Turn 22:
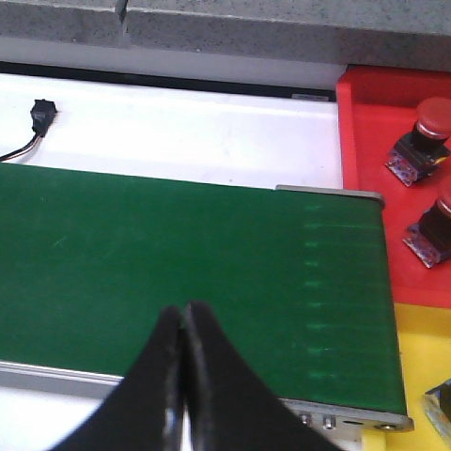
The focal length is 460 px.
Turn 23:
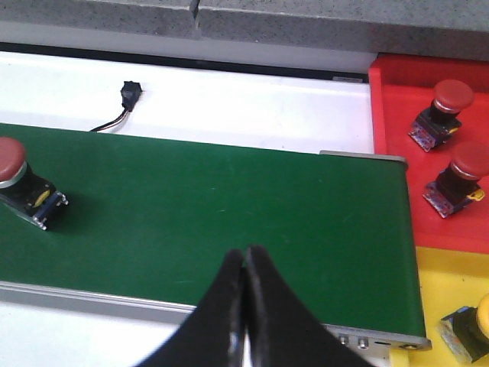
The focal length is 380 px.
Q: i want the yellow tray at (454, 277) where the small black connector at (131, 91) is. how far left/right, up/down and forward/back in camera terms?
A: Left: 33.0 cm / up: 19.6 cm / forward: 12.6 cm
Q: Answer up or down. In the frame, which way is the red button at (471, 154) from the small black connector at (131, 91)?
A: Down
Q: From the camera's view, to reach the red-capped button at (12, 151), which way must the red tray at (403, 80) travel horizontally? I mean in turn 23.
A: Left
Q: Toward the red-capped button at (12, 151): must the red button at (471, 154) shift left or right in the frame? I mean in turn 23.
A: Left
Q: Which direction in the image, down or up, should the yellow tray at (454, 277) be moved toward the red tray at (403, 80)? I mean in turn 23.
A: Up
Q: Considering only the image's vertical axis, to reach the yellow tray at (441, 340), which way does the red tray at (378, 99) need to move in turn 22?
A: Down
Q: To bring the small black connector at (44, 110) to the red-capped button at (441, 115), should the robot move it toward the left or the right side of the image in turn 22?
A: Right
